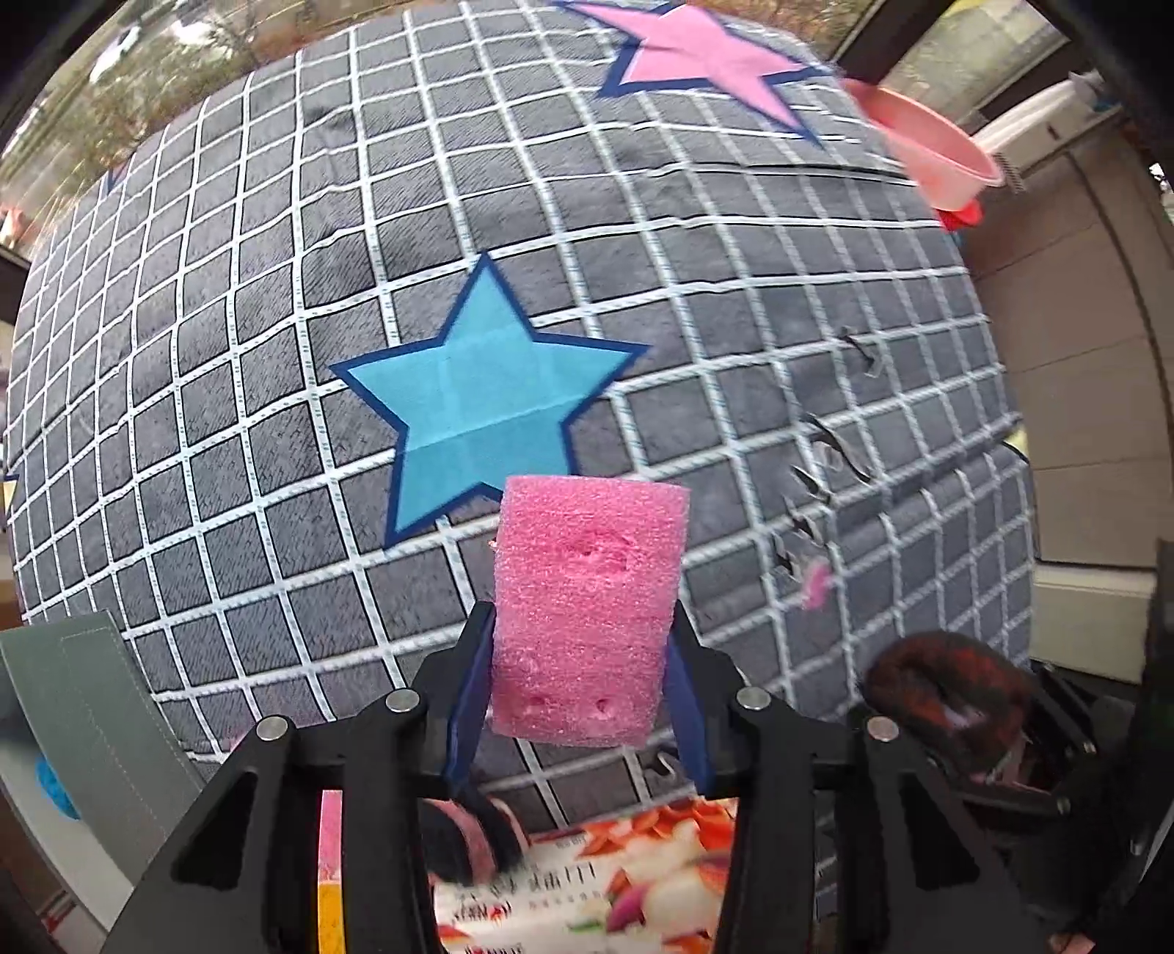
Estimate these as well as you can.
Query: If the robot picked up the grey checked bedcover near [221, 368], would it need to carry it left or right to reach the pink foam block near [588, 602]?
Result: Right
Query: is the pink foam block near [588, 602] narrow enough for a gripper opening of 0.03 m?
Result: Nope
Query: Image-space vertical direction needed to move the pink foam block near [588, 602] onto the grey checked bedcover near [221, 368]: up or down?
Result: Up
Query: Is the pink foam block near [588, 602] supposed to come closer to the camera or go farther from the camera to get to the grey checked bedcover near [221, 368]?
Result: Farther
